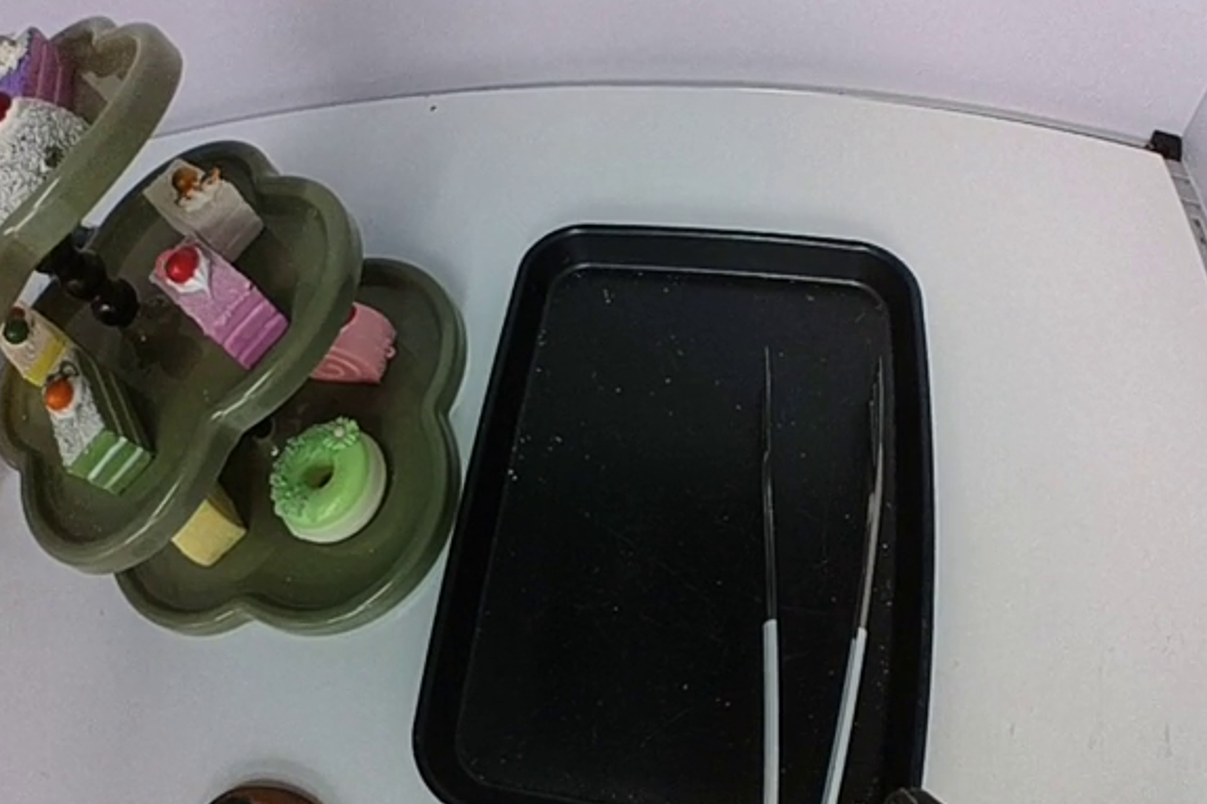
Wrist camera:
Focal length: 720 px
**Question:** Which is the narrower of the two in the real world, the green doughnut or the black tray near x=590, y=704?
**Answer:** the green doughnut

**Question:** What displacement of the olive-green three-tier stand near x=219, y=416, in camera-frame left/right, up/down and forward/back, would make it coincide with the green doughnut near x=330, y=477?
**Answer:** right 0.1 centimeters, down 2.4 centimeters, forward 13.4 centimeters

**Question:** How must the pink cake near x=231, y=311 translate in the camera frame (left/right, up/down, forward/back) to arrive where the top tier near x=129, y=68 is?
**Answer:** left 2.7 centimeters, up 8.4 centimeters, back 6.1 centimeters

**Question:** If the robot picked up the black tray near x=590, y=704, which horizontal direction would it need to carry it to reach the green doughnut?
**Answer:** left

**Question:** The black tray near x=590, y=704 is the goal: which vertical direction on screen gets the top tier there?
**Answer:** down

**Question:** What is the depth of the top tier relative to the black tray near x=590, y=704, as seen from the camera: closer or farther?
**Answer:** closer

